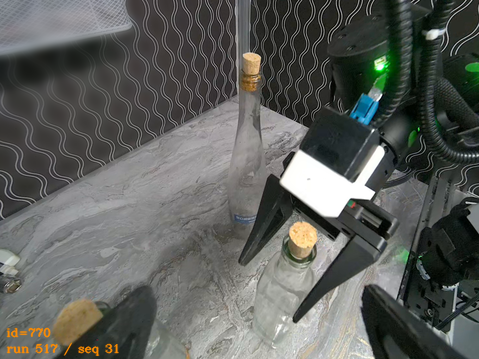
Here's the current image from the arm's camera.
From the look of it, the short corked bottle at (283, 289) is 21.5 cm from the camera.
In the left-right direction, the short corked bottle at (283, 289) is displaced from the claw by 2.2 cm right.
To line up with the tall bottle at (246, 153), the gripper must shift left.
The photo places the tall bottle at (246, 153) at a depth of 33.2 cm.
